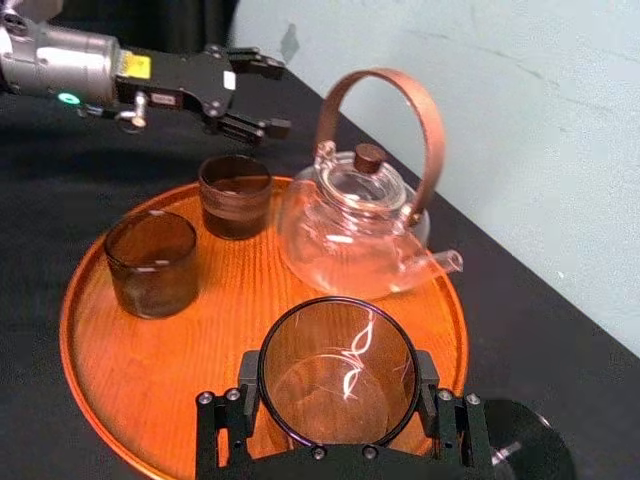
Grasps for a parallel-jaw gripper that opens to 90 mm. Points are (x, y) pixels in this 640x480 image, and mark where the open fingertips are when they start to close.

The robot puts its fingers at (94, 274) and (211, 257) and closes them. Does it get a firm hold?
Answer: Yes

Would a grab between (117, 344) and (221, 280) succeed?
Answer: No

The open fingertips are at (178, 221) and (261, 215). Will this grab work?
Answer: No

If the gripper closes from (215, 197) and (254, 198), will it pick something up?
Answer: No

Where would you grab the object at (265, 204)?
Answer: [[188, 196], [280, 202]]

